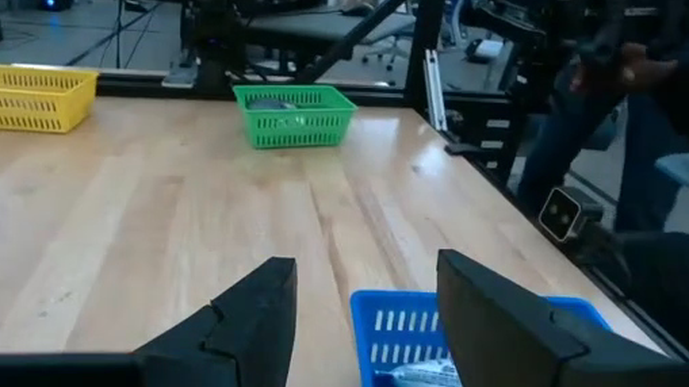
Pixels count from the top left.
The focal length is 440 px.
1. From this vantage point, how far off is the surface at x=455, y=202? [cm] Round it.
51 cm
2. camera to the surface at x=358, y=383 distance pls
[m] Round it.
0.28 m
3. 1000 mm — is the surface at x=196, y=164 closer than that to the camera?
Yes
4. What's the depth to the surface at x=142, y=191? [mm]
456 mm
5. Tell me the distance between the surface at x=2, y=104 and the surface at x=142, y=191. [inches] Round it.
10 in
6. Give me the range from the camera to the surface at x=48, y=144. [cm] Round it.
53 cm
